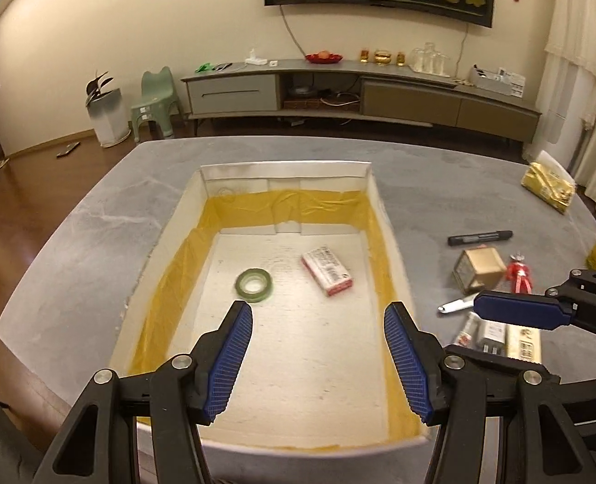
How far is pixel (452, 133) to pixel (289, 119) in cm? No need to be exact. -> ~109 cm
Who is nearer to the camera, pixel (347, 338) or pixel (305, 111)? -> pixel (347, 338)
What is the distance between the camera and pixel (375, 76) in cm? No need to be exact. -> ~132 cm
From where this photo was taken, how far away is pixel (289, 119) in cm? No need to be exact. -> ~178 cm
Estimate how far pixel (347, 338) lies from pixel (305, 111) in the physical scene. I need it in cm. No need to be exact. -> ~153 cm
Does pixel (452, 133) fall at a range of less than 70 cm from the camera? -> no
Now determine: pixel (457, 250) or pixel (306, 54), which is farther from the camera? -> pixel (306, 54)
